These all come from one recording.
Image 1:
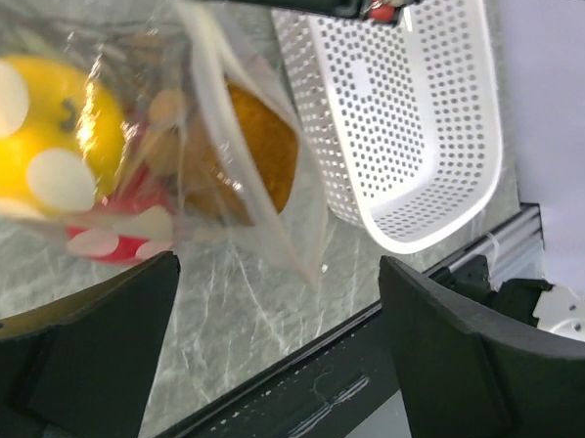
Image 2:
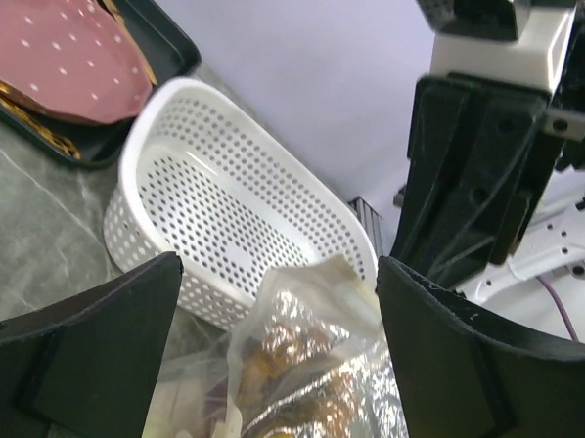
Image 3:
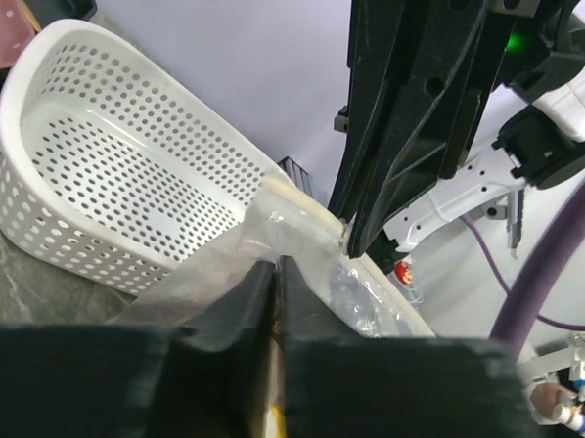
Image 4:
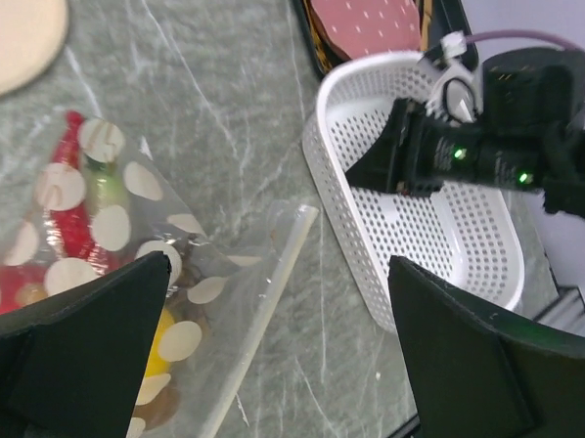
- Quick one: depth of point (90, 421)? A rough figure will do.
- Around 0.09 m
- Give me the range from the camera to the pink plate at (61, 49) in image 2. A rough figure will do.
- Around 0.39 m
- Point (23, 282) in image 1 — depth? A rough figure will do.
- Around 0.28 m
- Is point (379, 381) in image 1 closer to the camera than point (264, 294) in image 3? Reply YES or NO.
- NO
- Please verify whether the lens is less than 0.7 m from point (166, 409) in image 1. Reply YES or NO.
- YES
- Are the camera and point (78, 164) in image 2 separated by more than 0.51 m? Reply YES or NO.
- NO
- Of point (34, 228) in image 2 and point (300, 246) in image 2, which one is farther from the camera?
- Point (300, 246) in image 2
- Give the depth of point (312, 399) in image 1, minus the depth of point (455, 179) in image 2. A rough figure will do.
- 0.24 m
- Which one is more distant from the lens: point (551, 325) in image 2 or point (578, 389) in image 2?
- Point (551, 325) in image 2
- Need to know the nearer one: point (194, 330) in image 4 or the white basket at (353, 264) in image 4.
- Point (194, 330) in image 4
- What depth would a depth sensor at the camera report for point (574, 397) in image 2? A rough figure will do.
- Around 0.05 m
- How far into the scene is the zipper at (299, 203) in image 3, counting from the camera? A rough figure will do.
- Around 0.15 m
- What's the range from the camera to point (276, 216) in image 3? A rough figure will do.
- Around 0.15 m
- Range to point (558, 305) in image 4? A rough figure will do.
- Around 0.68 m
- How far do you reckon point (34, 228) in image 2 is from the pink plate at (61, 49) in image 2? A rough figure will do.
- Around 0.21 m
